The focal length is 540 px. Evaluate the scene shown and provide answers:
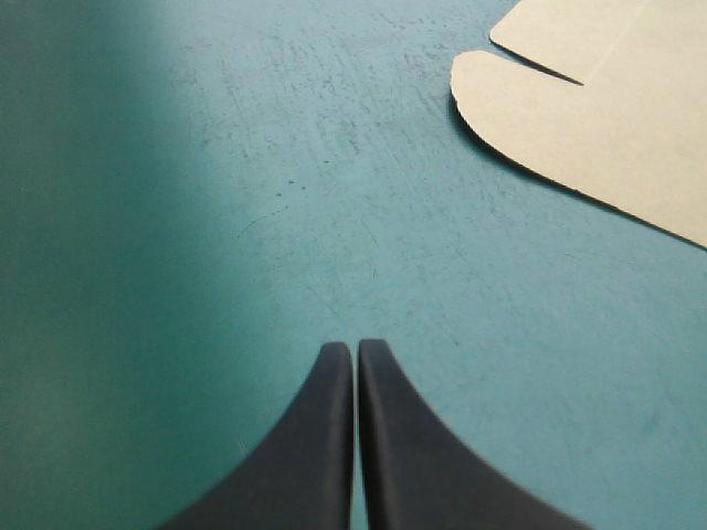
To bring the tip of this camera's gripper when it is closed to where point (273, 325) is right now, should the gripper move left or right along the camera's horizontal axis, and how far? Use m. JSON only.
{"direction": "left", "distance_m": 0.043}

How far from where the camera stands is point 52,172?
38.6 centimetres

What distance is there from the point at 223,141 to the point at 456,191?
0.565 ft

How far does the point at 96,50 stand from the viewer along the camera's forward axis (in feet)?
1.59

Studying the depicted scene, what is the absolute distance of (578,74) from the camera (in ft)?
1.42

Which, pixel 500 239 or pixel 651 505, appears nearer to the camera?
pixel 651 505

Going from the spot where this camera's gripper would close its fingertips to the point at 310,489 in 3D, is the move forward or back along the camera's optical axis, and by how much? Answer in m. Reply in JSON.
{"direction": "back", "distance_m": 0.054}

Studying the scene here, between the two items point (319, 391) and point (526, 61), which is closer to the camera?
point (319, 391)

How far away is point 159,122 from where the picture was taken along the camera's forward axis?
16.42 inches

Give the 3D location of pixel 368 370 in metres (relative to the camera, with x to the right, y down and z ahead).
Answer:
(0.004, 0.024, 0.100)

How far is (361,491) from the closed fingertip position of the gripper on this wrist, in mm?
141

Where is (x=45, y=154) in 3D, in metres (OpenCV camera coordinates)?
(-0.219, -0.061, 0.399)

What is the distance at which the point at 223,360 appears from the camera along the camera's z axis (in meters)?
0.29

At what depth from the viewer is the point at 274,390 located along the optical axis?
27.4 cm

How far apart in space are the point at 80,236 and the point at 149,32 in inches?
9.59

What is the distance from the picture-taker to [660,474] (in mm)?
242

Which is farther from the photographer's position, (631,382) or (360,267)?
(360,267)

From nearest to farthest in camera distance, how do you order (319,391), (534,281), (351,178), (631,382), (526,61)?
(319,391)
(631,382)
(534,281)
(351,178)
(526,61)

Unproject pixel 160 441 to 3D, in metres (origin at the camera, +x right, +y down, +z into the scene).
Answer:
(-0.089, 0.096, 0.261)

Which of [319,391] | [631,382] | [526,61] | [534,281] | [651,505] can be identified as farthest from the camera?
[526,61]

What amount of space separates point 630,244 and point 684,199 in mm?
56

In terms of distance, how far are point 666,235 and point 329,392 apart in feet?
0.99

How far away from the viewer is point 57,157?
0.40m

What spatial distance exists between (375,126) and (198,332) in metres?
0.20

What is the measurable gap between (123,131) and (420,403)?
0.38m

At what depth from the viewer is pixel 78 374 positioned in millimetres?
285

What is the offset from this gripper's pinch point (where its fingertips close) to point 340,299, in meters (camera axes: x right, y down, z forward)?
(-0.006, 0.003, 0.187)
